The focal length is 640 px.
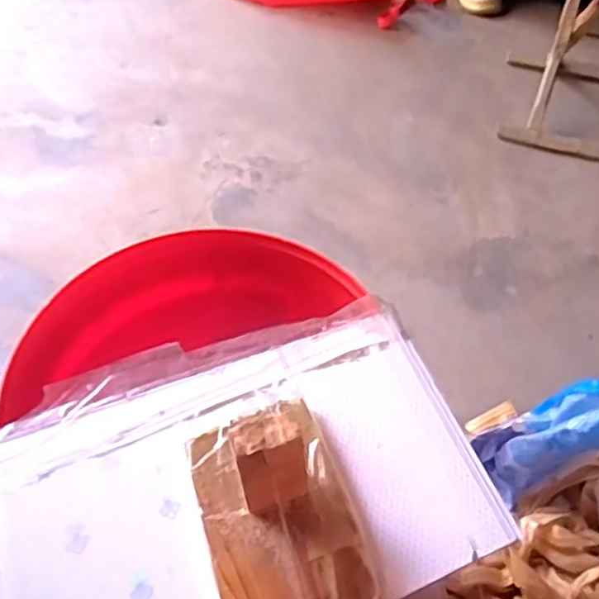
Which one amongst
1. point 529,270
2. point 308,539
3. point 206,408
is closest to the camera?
point 308,539

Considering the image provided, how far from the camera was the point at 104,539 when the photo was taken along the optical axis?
0.395m

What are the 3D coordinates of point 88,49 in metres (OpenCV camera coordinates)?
(-0.404, -0.481, 1.271)

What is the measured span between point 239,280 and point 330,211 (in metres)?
0.481

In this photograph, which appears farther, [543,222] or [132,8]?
[132,8]

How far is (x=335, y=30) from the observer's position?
1.323 metres

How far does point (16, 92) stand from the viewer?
1.196m

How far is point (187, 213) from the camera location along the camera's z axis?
1024 millimetres

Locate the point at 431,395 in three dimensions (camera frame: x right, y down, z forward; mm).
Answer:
(95, 69, 456)

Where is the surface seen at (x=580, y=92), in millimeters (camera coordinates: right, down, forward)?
(555, -409, 1249)

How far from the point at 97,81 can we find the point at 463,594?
105.4 centimetres

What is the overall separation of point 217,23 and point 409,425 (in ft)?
3.671

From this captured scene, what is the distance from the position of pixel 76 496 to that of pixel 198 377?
0.364 ft

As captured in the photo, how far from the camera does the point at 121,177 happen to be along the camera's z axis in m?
1.063

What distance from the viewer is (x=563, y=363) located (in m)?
0.869

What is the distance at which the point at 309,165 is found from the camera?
109.2 centimetres

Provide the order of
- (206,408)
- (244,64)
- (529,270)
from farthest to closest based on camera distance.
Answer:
(244,64), (529,270), (206,408)

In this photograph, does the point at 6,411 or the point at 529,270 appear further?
the point at 529,270

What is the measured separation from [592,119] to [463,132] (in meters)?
0.292

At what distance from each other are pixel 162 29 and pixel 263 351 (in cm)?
104.2

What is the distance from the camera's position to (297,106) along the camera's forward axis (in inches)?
46.78

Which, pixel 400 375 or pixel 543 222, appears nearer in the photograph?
pixel 400 375

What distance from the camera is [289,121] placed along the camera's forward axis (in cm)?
116.0
